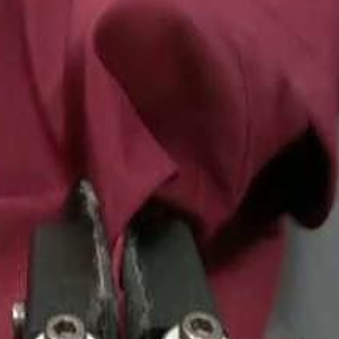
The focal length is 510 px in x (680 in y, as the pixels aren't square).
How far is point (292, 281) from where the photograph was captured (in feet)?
0.76

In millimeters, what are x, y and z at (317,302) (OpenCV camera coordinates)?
(60, 42, 231)

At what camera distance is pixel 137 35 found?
0.13 metres

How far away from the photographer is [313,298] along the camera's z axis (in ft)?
0.76

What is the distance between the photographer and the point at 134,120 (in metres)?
0.13

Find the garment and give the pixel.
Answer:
[72, 41]

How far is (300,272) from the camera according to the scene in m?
0.24

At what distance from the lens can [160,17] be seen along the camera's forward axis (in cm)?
12.7

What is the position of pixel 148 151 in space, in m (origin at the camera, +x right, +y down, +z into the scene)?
(-0.006, -0.003, 0.126)

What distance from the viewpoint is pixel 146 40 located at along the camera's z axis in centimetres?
12.7

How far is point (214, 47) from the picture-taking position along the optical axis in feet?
0.43
